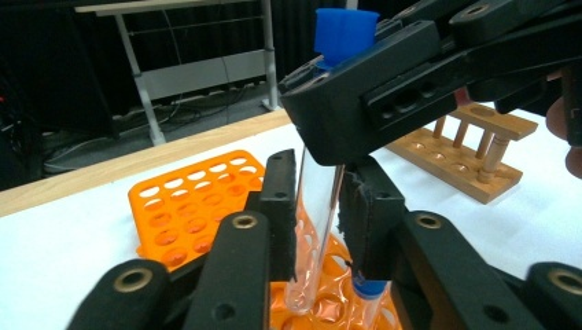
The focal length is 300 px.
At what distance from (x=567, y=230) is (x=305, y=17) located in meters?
2.43

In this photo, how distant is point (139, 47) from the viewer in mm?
1704

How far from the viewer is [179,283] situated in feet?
0.21

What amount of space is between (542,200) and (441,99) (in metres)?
0.34

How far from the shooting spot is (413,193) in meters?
0.33

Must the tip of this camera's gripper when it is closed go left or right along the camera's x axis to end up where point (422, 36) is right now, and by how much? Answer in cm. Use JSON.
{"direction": "right", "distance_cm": 2.1}

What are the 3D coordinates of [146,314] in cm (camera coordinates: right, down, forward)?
(-2.4, 2.4, 4.9)

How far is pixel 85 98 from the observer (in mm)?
1436

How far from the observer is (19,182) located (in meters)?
1.24

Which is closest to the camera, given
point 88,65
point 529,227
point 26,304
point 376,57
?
point 376,57

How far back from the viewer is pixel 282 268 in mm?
81

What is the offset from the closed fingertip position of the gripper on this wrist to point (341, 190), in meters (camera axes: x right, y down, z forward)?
(0.006, 0.000, -0.023)

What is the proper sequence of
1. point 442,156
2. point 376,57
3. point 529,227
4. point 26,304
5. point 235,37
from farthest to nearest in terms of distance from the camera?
point 235,37 > point 442,156 > point 529,227 > point 26,304 > point 376,57

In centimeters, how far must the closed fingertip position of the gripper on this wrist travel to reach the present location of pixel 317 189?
2.8

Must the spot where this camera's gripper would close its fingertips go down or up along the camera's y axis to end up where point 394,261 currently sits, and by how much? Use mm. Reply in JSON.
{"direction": "down", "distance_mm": 17}

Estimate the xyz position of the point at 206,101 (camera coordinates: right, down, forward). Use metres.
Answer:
(-0.620, -0.474, 2.186)

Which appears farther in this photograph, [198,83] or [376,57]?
[198,83]

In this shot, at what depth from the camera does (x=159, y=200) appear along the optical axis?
267 millimetres

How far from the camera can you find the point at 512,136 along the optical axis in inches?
10.71

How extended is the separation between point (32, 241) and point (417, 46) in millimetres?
378

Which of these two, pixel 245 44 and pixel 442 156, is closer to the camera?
pixel 442 156

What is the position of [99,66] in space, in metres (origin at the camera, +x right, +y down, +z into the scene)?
(-1.177, -0.608, 1.817)

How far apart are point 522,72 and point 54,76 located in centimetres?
185.5

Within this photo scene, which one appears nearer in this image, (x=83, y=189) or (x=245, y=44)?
(x=83, y=189)

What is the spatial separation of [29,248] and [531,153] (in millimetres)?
587

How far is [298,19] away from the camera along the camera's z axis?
7.682 feet

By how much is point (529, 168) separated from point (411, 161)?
0.14m
